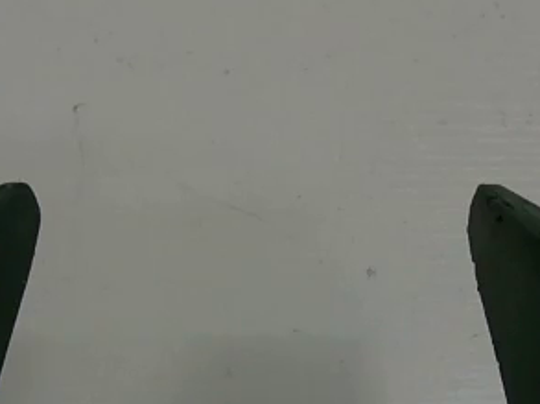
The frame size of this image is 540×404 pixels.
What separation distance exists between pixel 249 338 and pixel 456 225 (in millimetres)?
76

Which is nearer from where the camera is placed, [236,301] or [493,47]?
[236,301]

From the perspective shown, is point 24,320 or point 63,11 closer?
point 24,320

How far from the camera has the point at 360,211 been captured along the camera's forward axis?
0.790ft

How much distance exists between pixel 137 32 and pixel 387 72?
10.0 cm

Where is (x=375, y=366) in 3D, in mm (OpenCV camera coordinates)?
(31, 48, 218)

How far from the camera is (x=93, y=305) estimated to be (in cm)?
23.0

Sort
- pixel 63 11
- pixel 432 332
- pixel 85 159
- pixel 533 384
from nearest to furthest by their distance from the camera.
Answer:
pixel 533 384, pixel 432 332, pixel 85 159, pixel 63 11

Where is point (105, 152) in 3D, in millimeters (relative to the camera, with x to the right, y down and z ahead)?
(-58, -18, 255)

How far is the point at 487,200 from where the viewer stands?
13.7cm

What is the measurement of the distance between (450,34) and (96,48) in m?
0.138

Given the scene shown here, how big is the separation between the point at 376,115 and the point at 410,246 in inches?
2.03

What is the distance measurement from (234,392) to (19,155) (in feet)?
0.372

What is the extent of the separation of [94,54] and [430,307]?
156mm

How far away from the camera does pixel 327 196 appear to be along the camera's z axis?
0.244 metres

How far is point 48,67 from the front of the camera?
0.274 meters

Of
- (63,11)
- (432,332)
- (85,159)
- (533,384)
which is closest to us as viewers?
(533,384)

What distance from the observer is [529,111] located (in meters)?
0.256

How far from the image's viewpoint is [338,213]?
0.241 m

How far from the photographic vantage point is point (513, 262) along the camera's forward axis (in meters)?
0.123

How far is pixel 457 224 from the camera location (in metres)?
0.237

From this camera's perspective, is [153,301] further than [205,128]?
No

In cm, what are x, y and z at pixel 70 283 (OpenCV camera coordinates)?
(-6.3, 2.5, 23.3)
